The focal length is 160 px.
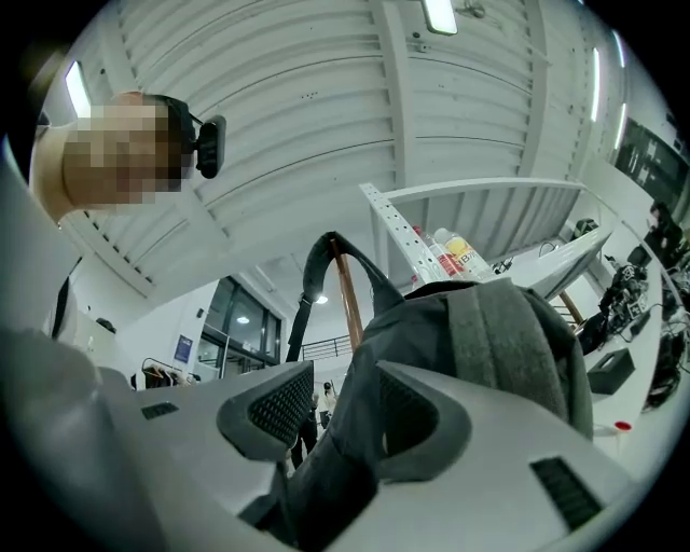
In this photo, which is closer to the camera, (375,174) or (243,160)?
(243,160)

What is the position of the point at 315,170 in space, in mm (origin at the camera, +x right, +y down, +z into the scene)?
(-257, -892, 1216)

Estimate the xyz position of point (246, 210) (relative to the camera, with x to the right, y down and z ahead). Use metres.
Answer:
(-0.927, -0.619, 1.322)

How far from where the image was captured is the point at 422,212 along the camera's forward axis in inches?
22.88

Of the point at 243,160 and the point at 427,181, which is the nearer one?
the point at 243,160

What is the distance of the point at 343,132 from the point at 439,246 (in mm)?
1294

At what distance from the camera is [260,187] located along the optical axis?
1.206 meters

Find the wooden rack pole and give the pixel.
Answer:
(346, 298)

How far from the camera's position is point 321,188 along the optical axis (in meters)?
1.336

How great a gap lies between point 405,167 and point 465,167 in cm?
83.8

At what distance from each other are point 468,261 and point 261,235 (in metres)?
1.718

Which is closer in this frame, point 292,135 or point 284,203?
point 292,135

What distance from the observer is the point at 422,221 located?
61.1cm

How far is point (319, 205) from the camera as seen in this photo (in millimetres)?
1449

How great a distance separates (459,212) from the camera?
590mm

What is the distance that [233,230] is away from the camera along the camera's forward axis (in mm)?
1424

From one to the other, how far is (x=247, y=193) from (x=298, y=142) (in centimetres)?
61.0

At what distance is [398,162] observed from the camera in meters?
1.204
